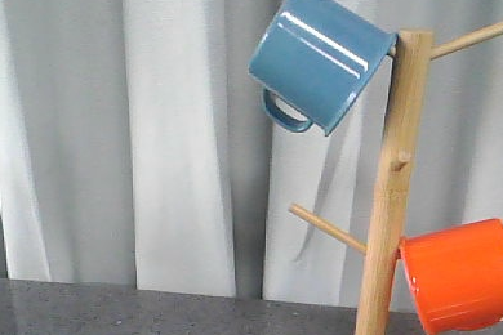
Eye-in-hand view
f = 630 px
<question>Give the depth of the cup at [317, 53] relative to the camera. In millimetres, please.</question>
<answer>Somewhere near 371 mm.</answer>
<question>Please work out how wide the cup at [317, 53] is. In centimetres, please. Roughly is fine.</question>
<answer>I'd say 7 cm.</answer>
